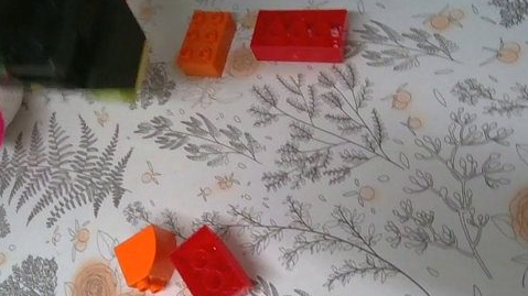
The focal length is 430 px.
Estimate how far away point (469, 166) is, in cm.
25.4
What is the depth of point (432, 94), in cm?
27.5
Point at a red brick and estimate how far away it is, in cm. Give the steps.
Pixel: (211, 269)
Edges: (188, 286), (233, 255)
Apparent size = √((233 − 188)² + (286 − 255)²) = 55 px
True size ≈ 3.4 cm
Depth = focal length × true size / apparent size = 430 × 3.4 / 55 = 26.6 cm
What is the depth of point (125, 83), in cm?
25.1
